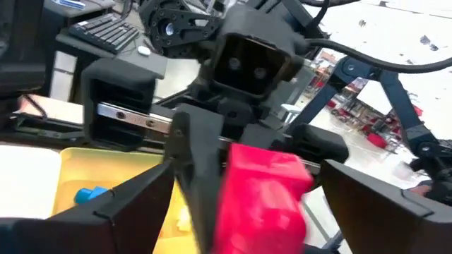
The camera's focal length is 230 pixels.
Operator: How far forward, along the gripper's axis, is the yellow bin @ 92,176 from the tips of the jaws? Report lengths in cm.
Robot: Approx. 27 centimeters.
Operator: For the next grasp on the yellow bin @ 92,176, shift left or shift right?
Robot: Left.
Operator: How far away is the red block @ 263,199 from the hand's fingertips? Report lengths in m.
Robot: Approx. 0.03 meters.
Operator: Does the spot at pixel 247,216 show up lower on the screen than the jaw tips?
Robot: Yes.
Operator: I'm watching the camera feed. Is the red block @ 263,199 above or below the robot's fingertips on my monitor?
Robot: Below.
